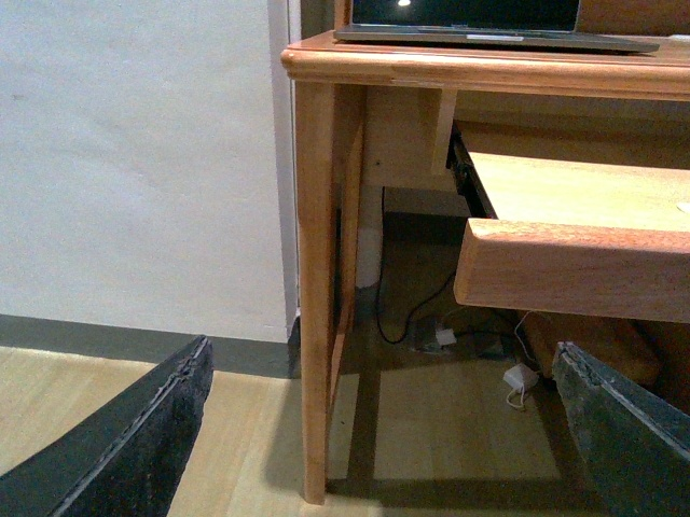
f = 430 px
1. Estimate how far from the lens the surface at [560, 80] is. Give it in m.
0.350m
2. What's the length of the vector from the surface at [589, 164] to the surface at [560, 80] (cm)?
8.0cm
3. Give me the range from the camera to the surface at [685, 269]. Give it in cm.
22.0cm
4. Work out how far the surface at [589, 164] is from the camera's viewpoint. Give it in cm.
38.0cm
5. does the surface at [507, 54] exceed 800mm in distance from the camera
no
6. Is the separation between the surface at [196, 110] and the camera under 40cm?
no
